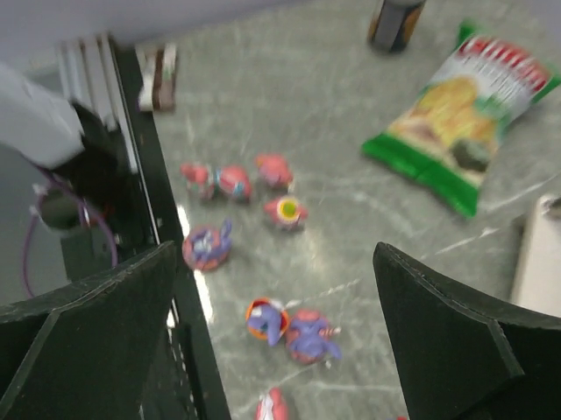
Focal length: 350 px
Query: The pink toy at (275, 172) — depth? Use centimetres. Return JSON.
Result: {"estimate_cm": 46.9}
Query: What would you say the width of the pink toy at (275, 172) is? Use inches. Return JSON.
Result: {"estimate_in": 1.6}
